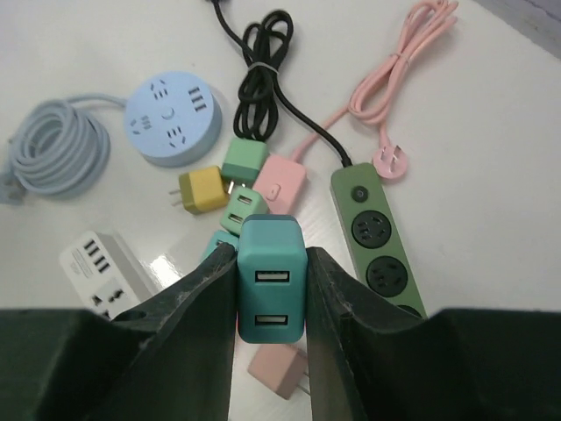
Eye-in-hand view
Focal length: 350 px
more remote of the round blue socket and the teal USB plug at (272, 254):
the round blue socket
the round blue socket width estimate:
10 centimeters
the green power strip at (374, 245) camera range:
32 centimeters
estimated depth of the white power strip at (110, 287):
34 centimeters
